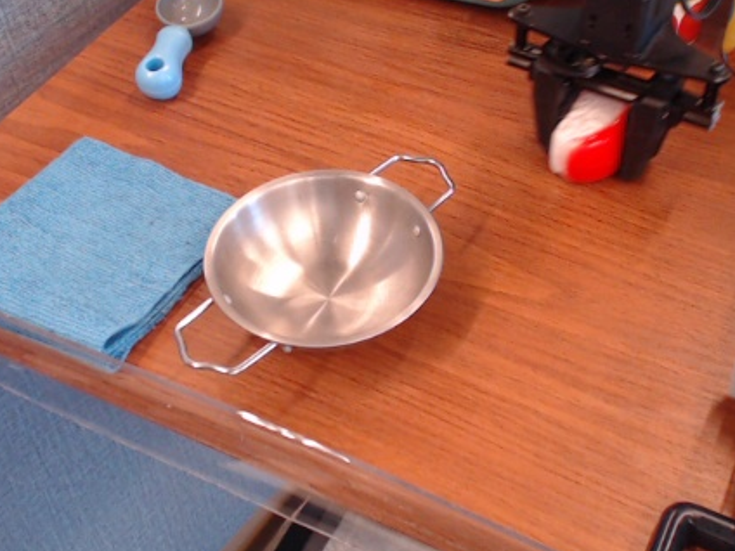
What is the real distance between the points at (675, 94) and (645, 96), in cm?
1.5
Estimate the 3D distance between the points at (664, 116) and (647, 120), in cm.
0.8
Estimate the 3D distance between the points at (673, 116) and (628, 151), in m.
0.03
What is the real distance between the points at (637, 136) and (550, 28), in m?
0.06
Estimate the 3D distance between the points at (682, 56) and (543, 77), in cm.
6.2
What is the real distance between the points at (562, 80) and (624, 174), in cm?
5.3
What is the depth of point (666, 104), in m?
0.46
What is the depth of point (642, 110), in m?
0.46
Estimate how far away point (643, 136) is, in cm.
47.1
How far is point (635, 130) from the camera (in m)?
0.47
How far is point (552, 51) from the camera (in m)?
0.48
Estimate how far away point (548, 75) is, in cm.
48.0
